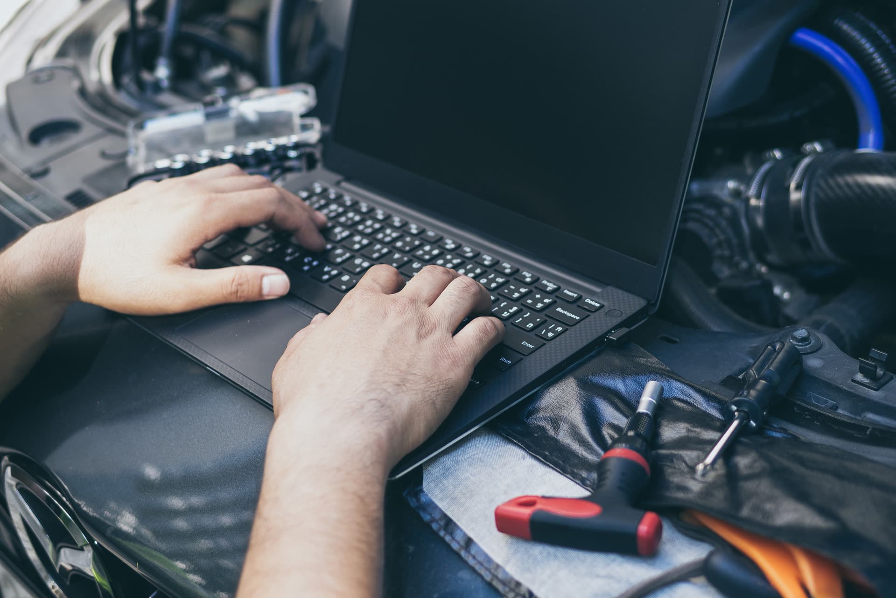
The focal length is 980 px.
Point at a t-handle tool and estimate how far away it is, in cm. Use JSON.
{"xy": [605, 499], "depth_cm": 52.4}
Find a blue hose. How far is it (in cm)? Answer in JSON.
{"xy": [850, 83], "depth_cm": 75.6}
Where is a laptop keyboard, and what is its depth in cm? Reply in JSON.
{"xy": [408, 254], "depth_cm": 72.3}
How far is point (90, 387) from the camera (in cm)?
68.7
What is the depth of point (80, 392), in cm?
68.6
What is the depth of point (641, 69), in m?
0.640
